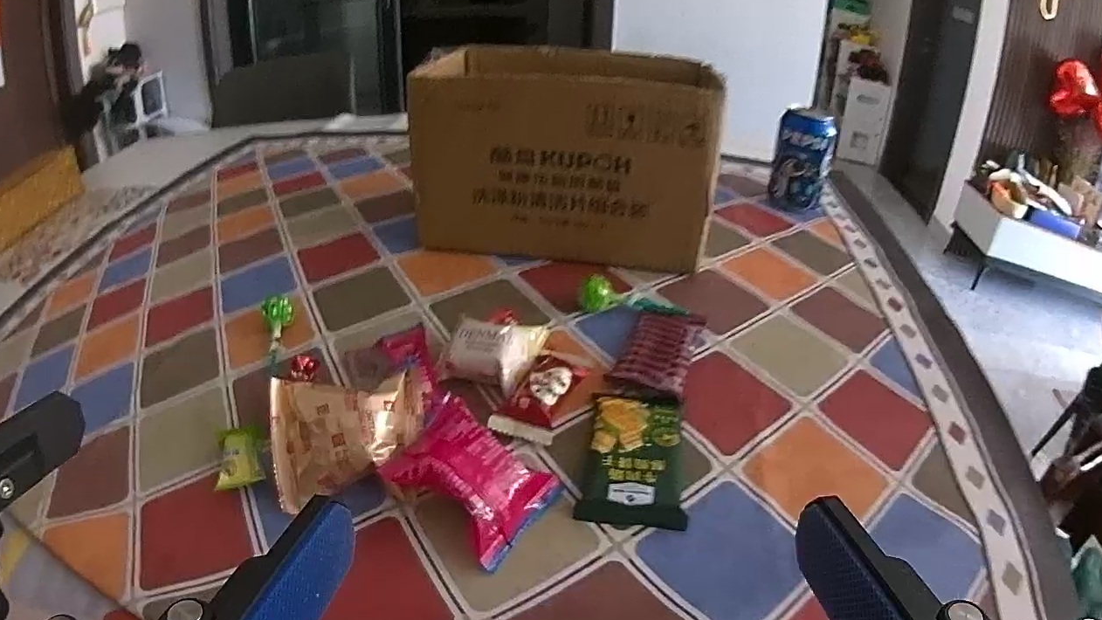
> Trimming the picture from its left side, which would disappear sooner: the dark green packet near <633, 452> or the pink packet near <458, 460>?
the pink packet
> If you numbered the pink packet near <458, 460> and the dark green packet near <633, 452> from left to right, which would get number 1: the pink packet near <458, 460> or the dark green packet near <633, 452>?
the pink packet
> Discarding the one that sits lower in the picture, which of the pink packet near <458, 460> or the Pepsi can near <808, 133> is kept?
the Pepsi can
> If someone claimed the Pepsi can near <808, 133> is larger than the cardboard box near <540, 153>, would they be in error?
yes
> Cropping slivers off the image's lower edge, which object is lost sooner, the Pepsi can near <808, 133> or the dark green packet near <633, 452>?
the dark green packet
